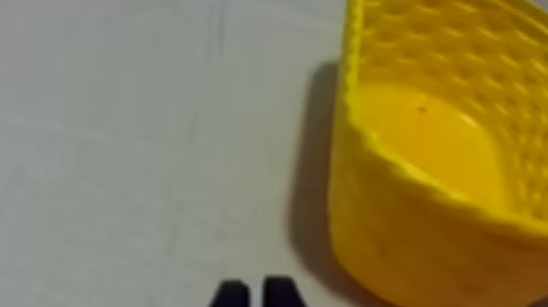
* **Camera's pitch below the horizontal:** 45°
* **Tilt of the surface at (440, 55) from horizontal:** 81°
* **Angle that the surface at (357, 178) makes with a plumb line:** 14°
